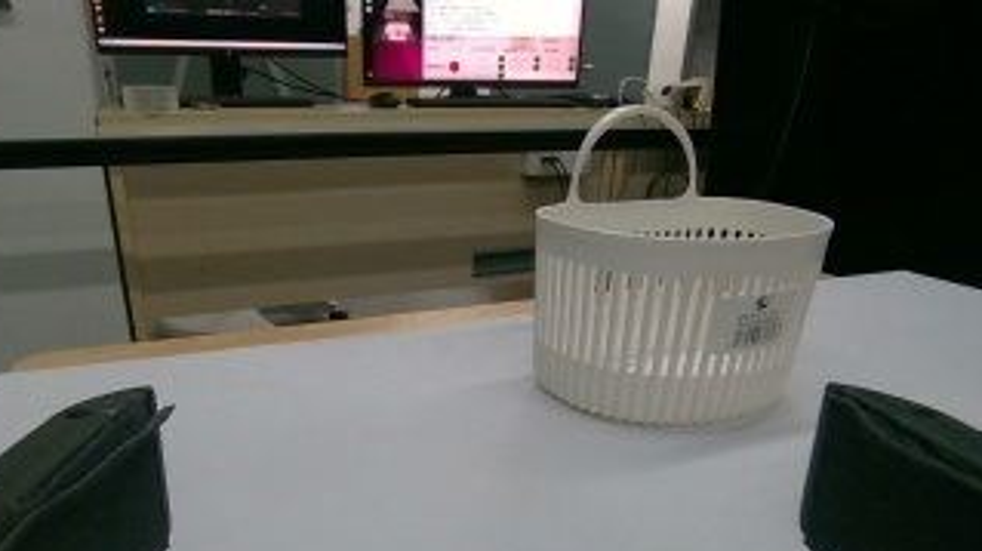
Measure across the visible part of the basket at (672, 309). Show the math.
Actual span ~ 14.6 cm
Edges: (538, 227), (808, 312)
Span in the image = sqrt((808 - 538)**2 + (312 - 227)**2) = 283 px
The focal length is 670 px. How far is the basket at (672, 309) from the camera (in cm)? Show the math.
Depth = focal length * actual span / span in the image = 670 * 14.6 / 283 = 34.6 cm
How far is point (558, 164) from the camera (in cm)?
160.3
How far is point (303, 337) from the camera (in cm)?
53.6
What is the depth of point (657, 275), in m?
0.31
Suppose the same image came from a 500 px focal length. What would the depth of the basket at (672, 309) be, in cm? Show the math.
Depth = focal length * actual span / span in the image = 500 * 14.6 / 283 = 25.8 cm
